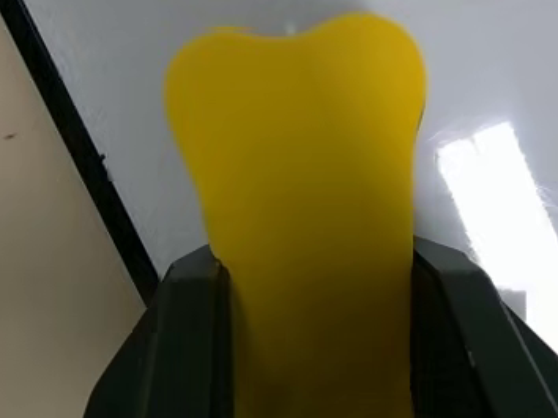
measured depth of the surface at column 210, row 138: 0.083 meters
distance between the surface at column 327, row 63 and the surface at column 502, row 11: 0.039 meters
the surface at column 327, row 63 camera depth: 0.080 meters
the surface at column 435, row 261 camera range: 0.081 meters
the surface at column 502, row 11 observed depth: 0.102 meters
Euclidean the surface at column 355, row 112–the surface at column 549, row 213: 0.048 meters
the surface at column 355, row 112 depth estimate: 0.081 meters
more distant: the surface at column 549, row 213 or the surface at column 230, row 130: the surface at column 549, row 213
